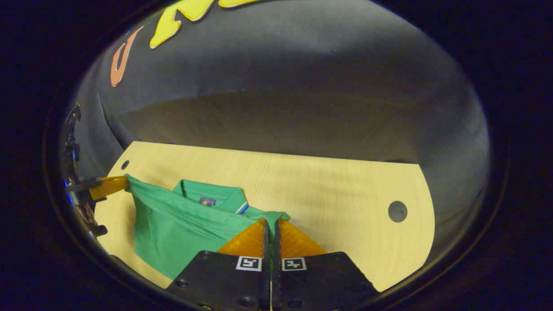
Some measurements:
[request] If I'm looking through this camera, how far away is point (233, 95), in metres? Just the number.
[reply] 0.194
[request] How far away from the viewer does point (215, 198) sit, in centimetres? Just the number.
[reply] 24.2
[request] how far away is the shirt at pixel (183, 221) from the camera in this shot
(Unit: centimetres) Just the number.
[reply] 19.3
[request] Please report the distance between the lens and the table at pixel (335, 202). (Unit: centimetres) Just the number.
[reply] 22.7
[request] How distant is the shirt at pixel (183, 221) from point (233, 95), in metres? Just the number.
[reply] 0.259
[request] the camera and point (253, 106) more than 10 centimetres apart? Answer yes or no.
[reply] Yes
